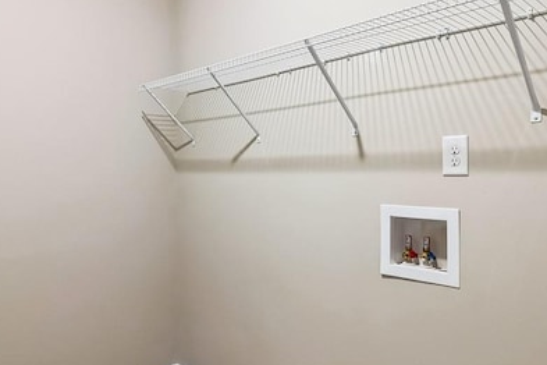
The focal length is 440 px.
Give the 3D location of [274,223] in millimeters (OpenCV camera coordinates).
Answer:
(7, 187, 2020)

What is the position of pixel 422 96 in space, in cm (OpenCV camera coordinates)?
(50, -29, 147)

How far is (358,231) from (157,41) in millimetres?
1648

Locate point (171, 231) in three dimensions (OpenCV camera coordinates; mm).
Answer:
(-597, 291, 2616)

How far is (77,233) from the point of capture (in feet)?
7.41

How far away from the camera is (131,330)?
8.04ft

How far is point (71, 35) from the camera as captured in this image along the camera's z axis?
223cm

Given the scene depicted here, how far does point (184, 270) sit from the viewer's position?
258cm

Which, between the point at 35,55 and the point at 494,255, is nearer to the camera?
the point at 494,255

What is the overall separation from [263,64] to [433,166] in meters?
0.95

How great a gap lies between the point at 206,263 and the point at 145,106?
3.09 feet

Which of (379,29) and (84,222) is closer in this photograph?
(379,29)

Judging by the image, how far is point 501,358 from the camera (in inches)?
51.7

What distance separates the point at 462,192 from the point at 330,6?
90cm

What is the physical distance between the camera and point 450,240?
141cm

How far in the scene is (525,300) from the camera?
1.26 metres

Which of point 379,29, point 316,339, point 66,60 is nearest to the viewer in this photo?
point 379,29

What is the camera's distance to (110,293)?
2368 millimetres

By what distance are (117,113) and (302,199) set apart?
3.84ft

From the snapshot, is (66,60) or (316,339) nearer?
(316,339)

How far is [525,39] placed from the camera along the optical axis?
1.24 m

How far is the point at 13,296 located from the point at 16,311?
0.07 meters

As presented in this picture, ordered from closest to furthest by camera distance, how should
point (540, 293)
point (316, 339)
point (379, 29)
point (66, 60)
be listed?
point (540, 293)
point (379, 29)
point (316, 339)
point (66, 60)
